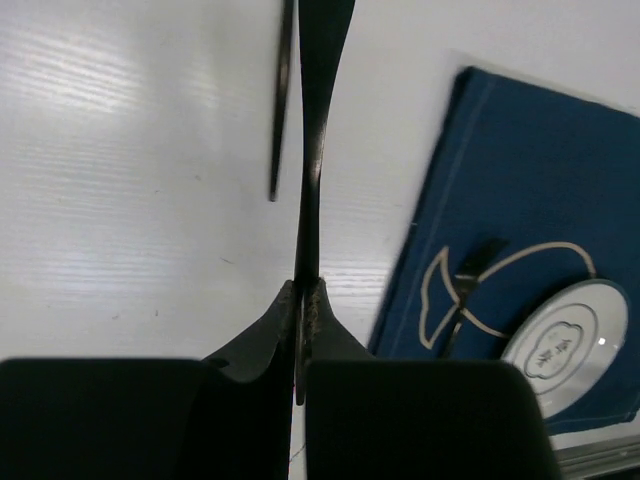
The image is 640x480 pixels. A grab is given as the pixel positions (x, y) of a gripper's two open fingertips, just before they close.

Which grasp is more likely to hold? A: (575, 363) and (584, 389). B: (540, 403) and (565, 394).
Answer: A

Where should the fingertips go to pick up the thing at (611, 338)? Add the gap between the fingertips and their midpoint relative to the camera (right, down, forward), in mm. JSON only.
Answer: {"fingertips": [[587, 338], [630, 313]], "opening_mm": 62, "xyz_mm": [321, 91, 431]}

